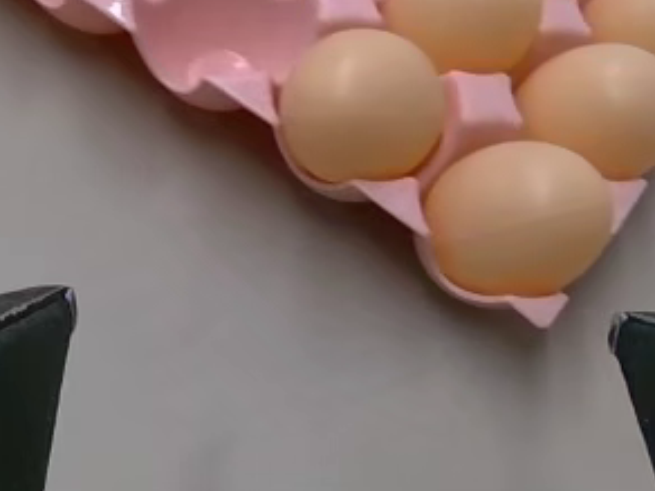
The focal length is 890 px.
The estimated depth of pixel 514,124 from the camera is twenty-three centimetres.
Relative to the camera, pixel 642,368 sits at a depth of ten centimetres.
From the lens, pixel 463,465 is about twenty-one centimetres away.
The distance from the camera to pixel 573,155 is twenty-two centimetres.
